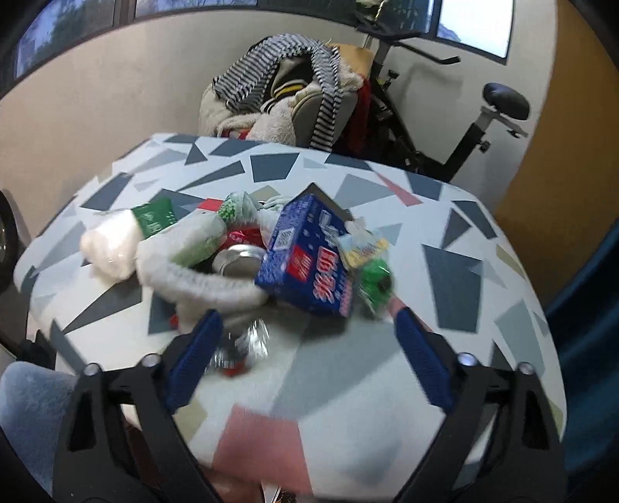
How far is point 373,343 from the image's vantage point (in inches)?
8.48

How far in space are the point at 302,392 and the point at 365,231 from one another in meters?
0.165

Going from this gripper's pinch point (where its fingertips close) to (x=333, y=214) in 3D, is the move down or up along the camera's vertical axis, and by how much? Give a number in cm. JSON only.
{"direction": "up", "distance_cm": 6.7}

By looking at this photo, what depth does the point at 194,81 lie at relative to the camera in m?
0.798

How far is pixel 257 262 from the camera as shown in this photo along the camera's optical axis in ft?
0.667

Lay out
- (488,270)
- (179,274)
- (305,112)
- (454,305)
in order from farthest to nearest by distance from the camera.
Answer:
(305,112)
(488,270)
(454,305)
(179,274)

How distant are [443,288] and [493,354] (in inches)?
4.44

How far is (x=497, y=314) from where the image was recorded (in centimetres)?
24.4

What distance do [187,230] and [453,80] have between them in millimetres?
1293

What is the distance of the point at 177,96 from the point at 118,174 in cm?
67.8

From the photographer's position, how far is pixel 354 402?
0.566ft

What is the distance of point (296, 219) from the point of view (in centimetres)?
19.9

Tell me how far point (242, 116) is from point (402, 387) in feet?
2.996

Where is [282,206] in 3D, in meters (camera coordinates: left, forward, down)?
(0.028, 0.243, -0.043)

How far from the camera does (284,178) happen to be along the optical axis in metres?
0.423

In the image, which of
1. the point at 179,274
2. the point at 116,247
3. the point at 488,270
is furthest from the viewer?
the point at 488,270

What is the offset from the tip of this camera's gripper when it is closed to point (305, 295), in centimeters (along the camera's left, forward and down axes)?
(0.5, 5.4, 0.0)

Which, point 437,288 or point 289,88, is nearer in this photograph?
point 437,288

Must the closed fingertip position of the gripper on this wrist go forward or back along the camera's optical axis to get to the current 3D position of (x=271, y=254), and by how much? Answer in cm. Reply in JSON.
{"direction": "forward", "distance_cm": 6.6}

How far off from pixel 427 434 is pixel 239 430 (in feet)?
0.545

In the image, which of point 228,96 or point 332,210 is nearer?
point 332,210

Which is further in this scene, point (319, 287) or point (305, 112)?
point (305, 112)

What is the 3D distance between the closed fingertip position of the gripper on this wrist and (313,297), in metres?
0.058

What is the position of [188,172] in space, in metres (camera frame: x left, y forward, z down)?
(0.244, 0.416, -0.151)

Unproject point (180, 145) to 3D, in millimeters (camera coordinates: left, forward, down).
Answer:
(337, 514, -267)

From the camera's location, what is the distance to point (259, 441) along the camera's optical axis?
0.142 meters

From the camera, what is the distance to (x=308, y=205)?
0.657 feet
